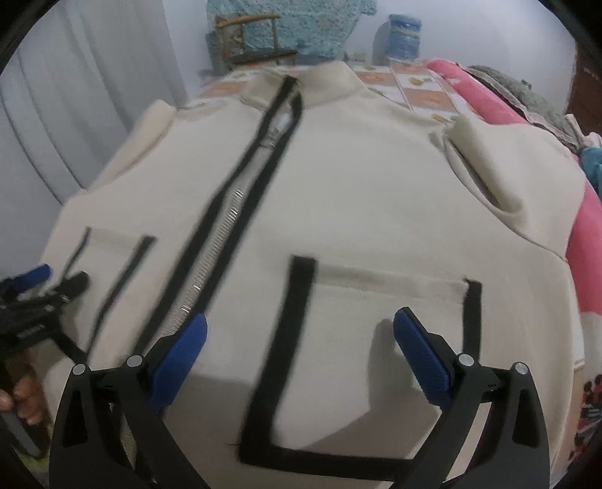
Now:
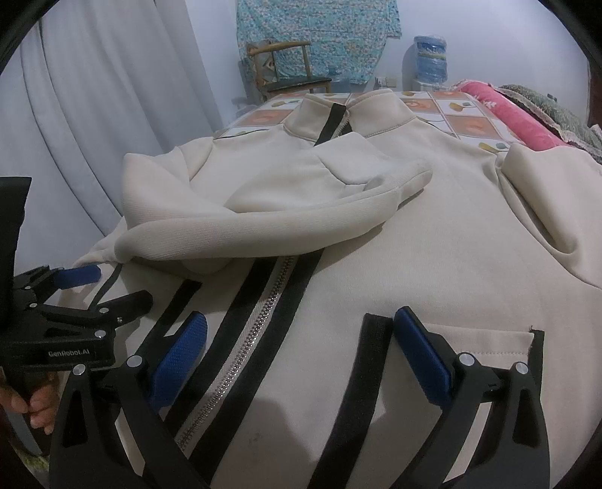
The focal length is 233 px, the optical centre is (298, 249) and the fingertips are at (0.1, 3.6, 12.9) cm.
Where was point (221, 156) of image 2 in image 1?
[179, 127]
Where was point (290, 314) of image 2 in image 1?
[227, 259]
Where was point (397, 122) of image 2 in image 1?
[346, 92]
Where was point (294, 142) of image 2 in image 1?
[246, 111]
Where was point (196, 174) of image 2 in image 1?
[153, 145]
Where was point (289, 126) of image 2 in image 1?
[244, 96]
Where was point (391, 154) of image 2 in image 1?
[336, 121]
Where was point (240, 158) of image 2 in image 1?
[196, 128]
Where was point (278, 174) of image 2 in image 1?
[225, 140]
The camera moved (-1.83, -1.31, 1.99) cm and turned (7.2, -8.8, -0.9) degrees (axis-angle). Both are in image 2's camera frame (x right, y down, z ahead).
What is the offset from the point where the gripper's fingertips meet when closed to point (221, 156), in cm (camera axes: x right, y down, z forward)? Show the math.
Match in image 1: (179, 127)
Lens distortion: too large to triangulate
Estimated depth ≈ 29.1 cm
Right of the camera ≈ -10.7 cm
Down from the camera ≈ -12.8 cm
From the fingertips = (right, down, depth) - fingertips = (-10.7, -12.8, 29.1) - (0.1, 3.6, 12.9) = (-10.8, -16.4, 16.2) cm
Would the fingertips close on that exact spot? no
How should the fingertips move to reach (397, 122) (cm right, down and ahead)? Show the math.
Match in image 1: (346, 92)
Lens distortion: too large to triangulate
Estimated depth ≈ 23.2 cm
Right of the camera ≈ 11.9 cm
Down from the camera ≈ -15.3 cm
From the fingertips = (right, down, depth) - fingertips = (11.9, -15.3, 23.2) - (0.1, 3.6, 12.9) = (11.8, -18.9, 10.3) cm
Would the fingertips close on that exact spot? no
